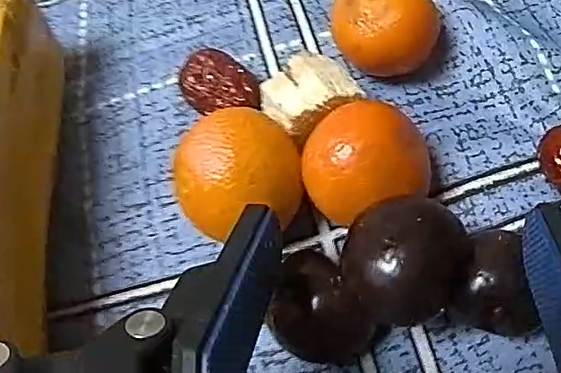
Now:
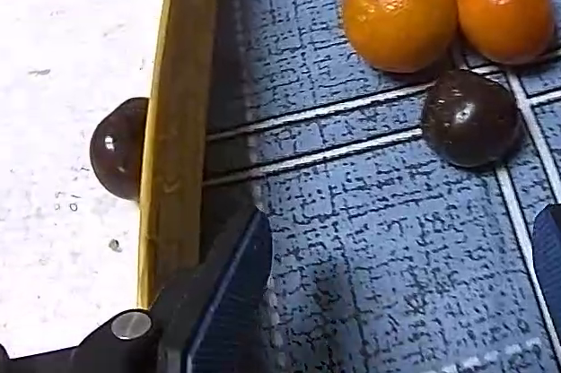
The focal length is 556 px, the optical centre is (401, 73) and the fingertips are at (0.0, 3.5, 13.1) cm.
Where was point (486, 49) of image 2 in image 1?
[338, 219]
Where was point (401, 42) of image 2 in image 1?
[229, 222]
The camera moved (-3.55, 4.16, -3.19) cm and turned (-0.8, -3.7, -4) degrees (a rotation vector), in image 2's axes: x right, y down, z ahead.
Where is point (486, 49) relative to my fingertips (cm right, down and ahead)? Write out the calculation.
Same point in image 1: (338, 219)
Lens distortion: small
With the camera's turn undone = (338, 219) rotated by (0.8, 3.7, 4) degrees = (365, 206)
Shift in y = 206 − 49 = 157 px
Pixels from centre = 206 − 73 = 133 px
Depth = (focal length × move down − pixels from centre × move ahead) ÷ shift = (556 × 4.16 − 133 × (-3.19)) ÷ 157 = (2312.96 − (-424.27)) ÷ 157 = 2737.23 ÷ 157 = 17.4 cm
Right of the camera = (x − centre x) × depth ÷ focal length = (486 − 401) × 17.4 ÷ 556 = 2.7 cm
Down from the camera = (y − centre y) × depth ÷ focal length = (49 − 73) × 17.4 ÷ 556 = -0.8 cm
From the fingertips = (right, down, depth) − fingertips = (2.7, -0.8, 17.4) − (0.0, 3.5, 13.1) = (2.7, -4.3, 4.3) cm
Is that point where the fingertips would close? no
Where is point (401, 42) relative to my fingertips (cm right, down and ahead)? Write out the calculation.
Same point in image 1: (229, 222)
Lens distortion: large, but it has little effect on this depth
With the camera's turn undone = (229, 222) rotated by (0.8, 3.7, 4) degrees = (259, 200)
Shift in y = 200 − 42 = 158 px
Pixels from centre = 200 − 73 = 127 px
Depth = (focal length × move down − pixels from centre × move ahead) ÷ shift = (556 × 4.16 − 127 × (-3.19)) ÷ 158 = (2312.96 − (-405.13)) ÷ 158 = 2718.09 ÷ 158 = 17.2 cm
Right of the camera = (x − centre x) × depth ÷ focal length = (401 − 401) × 17.2 ÷ 556 = 0.0 cm
Down from the camera = (y − centre y) × depth ÷ focal length = (42 − 73) × 17.2 ÷ 556 = -1.0 cm
From the fingertips = (right, down, depth) − fingertips = (0.0, -1.0, 17.2) − (0.0, 3.5, 13.1) = (0.0, -4.5, 4.1) cm
Is that point where the fingertips would close? no
